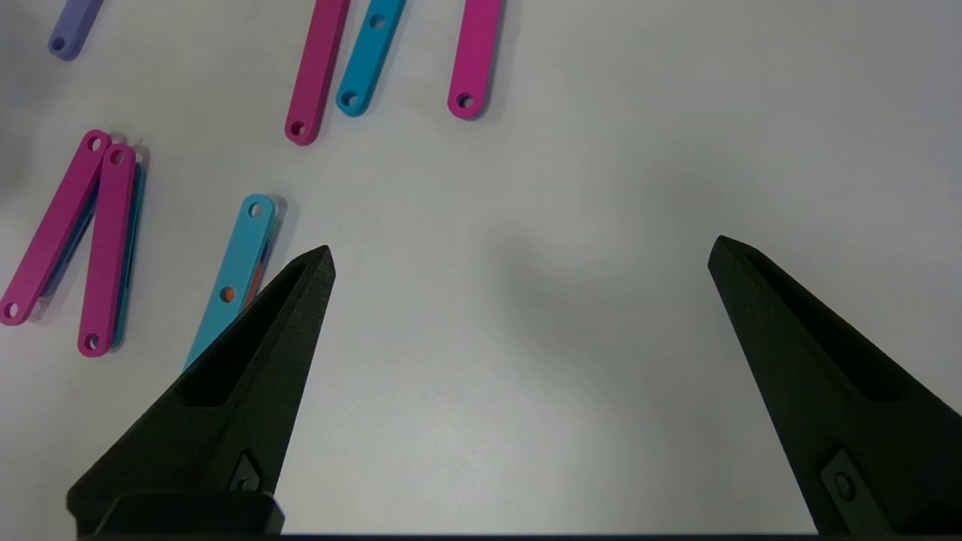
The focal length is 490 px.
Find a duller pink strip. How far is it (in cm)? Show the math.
Position in the image: (482, 46)
Edge pixels: (456, 55), (493, 61)
Span in pixels = √((493 − 456)² + (61 − 55)²) = 37 px
Actual span ≈ 2.1 cm
Distance = focal length × actual span ÷ span in pixels = 490 × 2.1 ÷ 37 = 27.8 cm
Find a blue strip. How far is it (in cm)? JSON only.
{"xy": [365, 51], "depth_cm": 28.6}
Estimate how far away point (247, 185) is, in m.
0.294
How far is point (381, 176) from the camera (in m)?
0.281
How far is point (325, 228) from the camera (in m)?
0.282
